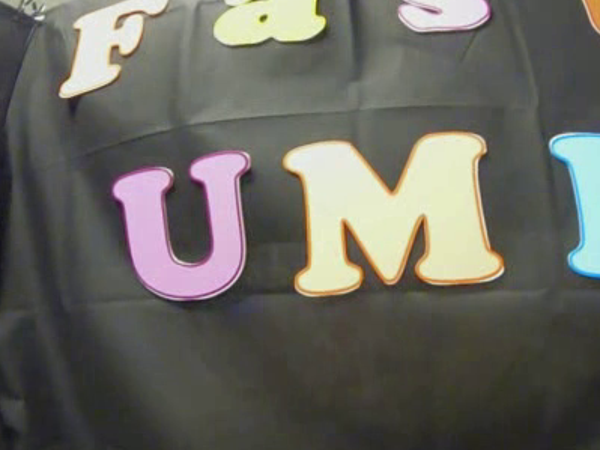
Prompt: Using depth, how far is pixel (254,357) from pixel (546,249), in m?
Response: 0.560 meters

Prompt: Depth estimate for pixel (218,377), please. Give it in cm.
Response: 86.4 centimeters

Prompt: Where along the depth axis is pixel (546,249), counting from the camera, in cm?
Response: 78.0 centimeters

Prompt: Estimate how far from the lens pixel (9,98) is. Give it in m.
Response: 1.043 meters

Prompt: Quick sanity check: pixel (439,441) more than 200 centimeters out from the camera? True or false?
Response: False

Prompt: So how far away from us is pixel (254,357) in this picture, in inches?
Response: 33.8 inches

